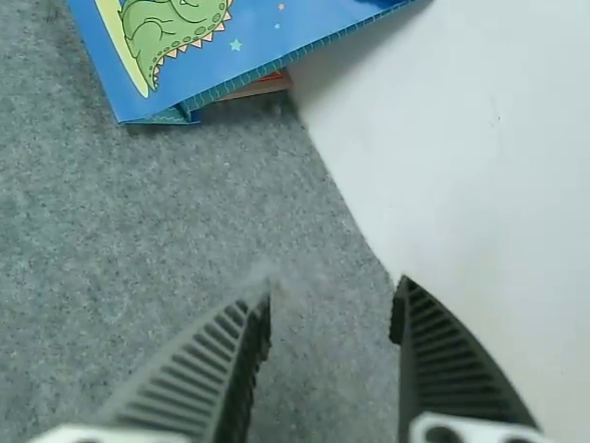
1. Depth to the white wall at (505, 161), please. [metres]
I'd say 0.366 m.
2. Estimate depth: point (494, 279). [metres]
It's about 0.406 m away.
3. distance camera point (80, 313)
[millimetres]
Estimated at 313 mm.
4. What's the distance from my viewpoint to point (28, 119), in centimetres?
Its depth is about 33.8 cm.
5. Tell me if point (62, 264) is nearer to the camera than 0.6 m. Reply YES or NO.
YES
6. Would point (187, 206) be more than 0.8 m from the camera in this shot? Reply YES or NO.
NO
